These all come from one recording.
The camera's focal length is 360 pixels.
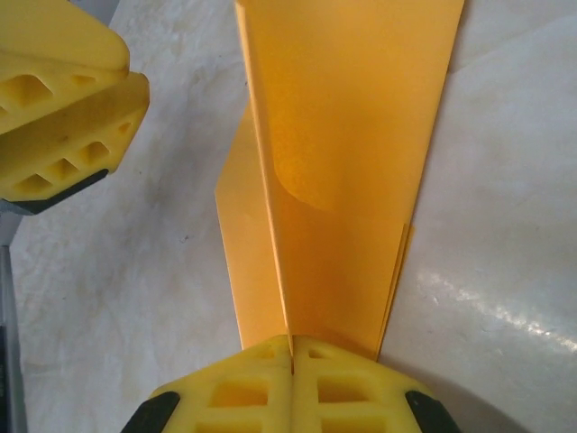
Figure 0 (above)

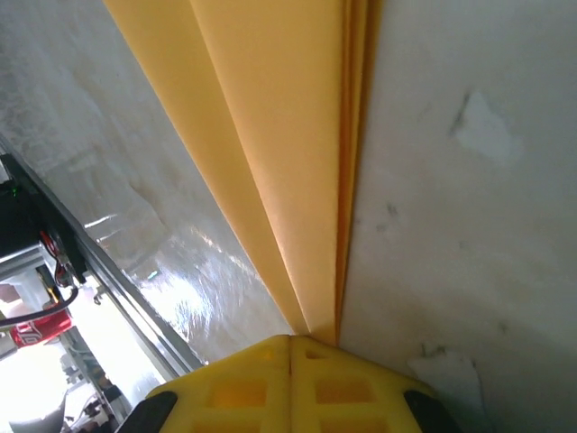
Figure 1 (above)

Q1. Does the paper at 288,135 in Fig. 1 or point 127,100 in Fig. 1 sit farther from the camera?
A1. Point 127,100 in Fig. 1.

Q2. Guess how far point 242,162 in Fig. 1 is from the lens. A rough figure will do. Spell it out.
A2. Three inches.

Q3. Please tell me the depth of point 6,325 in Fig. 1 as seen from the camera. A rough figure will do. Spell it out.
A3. Thirteen inches.

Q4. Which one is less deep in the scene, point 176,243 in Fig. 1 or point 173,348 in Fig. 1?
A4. Point 176,243 in Fig. 1.

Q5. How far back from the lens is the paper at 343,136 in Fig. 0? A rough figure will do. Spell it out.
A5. Four inches.

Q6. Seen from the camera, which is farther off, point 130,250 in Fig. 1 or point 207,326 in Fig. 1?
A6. Point 130,250 in Fig. 1.

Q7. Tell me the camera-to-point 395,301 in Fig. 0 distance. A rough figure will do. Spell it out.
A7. Four inches.

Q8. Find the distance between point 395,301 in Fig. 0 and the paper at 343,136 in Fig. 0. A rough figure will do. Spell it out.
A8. Two inches.

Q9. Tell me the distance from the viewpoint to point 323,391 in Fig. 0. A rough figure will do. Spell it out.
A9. Three inches.

